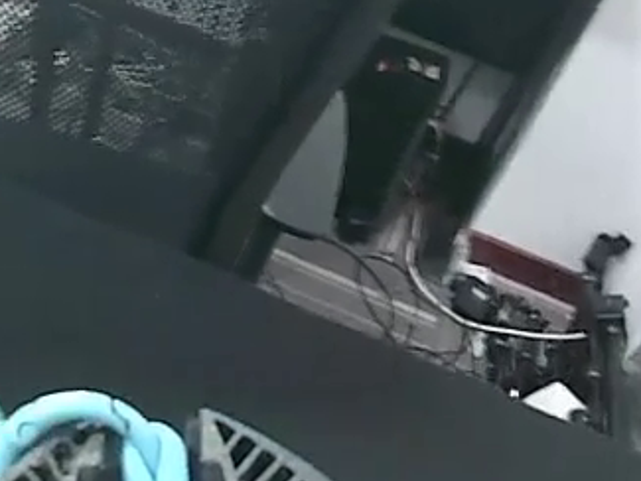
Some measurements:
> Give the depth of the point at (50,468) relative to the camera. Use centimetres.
It's roughly 11.0 cm from the lens.
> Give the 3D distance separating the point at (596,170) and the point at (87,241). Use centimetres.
Around 106.6 cm, point to point.
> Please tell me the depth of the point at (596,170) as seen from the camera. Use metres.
Approximately 1.380 m.
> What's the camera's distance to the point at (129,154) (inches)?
I'd say 20.2 in.
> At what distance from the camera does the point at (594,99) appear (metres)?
Looks like 1.370 m.
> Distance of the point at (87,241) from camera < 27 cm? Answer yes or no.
No.
